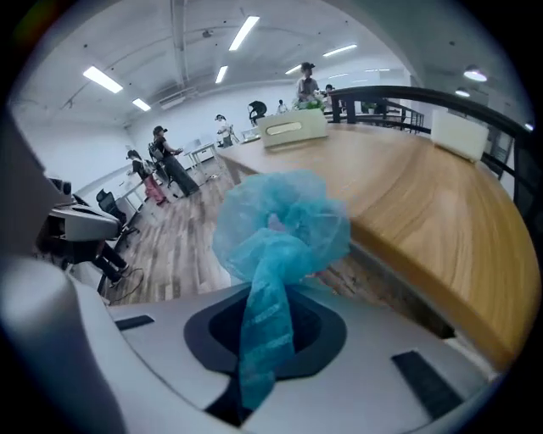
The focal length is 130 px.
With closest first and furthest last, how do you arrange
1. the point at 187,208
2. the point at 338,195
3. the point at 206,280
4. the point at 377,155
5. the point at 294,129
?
1. the point at 338,195
2. the point at 377,155
3. the point at 294,129
4. the point at 206,280
5. the point at 187,208

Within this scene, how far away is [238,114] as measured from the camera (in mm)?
4393

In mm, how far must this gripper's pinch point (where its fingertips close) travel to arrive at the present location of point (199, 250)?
1272

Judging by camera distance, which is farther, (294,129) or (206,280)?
(206,280)

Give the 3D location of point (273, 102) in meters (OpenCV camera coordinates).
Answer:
(0.147, -4.880, 4.499)

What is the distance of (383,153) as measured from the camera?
201 mm

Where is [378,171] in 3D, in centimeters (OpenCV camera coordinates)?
(16.5, -6.7, 15.5)

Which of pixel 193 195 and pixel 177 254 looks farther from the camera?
pixel 193 195

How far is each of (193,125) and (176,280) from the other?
5473 millimetres

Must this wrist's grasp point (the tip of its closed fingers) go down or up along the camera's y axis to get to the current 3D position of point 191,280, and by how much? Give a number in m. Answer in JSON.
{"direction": "down", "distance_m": 0.488}

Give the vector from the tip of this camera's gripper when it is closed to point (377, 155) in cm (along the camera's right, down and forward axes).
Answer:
(22.2, -17.4, 9.4)

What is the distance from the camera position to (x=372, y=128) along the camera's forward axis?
45.0 cm

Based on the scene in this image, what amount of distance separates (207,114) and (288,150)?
18.913ft

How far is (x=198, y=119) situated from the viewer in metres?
3.881

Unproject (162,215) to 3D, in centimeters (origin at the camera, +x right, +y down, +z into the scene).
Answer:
(-212.1, 0.4, 209.2)

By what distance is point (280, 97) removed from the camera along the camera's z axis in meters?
4.399

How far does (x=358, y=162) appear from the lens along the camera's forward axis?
0.190 m

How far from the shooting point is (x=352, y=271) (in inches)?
26.31

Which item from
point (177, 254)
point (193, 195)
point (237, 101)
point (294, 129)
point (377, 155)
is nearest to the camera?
point (377, 155)

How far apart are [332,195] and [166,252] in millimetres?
1766

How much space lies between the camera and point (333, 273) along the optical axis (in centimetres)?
69.8

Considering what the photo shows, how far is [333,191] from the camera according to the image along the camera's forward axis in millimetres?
143

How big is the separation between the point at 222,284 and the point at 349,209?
38.07 inches

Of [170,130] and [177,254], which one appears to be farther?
[170,130]

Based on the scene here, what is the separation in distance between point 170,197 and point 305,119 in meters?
3.663

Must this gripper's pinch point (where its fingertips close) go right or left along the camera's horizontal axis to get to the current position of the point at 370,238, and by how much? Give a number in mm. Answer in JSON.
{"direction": "right", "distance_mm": 97}

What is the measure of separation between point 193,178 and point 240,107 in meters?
3.585
